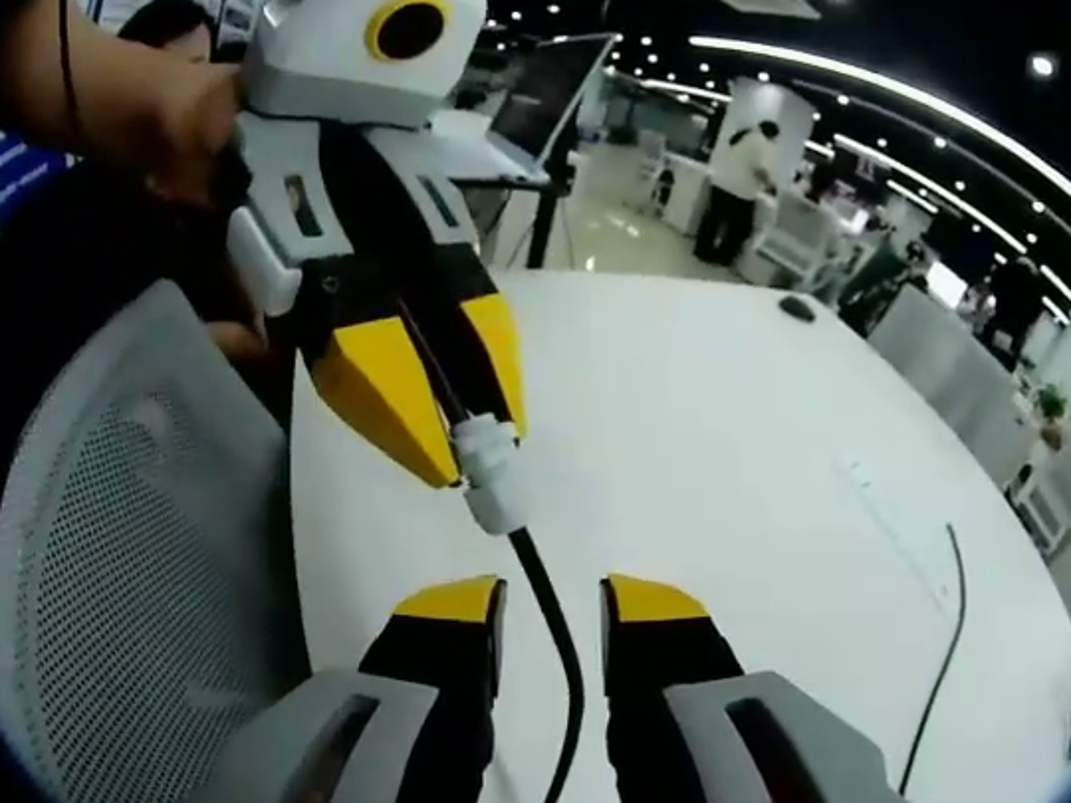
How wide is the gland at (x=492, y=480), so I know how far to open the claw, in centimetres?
1.6 centimetres

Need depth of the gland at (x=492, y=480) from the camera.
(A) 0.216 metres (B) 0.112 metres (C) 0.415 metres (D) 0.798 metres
(B) 0.112 metres

